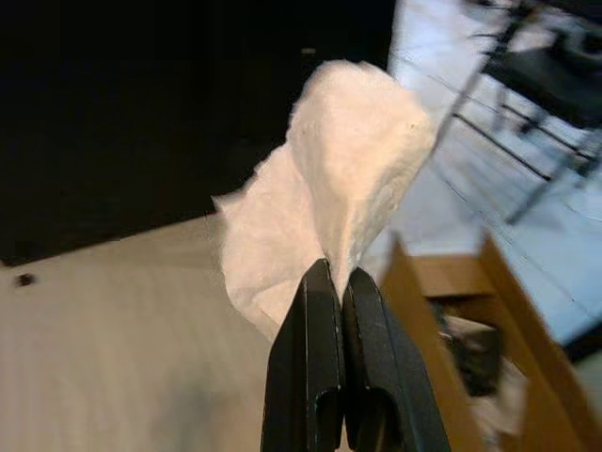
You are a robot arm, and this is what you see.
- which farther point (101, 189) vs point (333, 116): Point (101, 189)
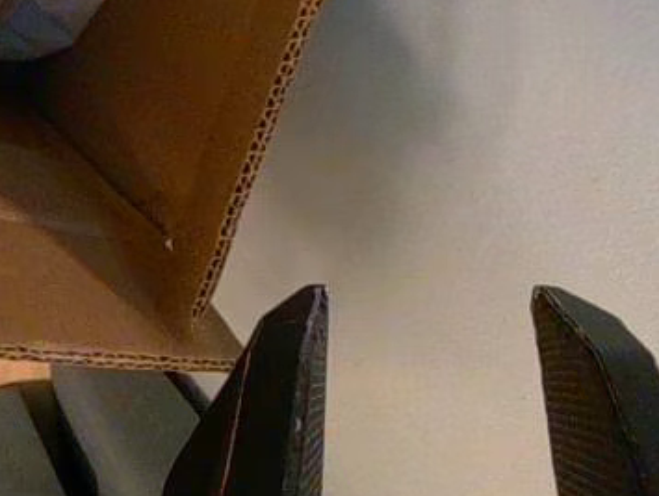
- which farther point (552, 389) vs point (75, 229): Point (75, 229)
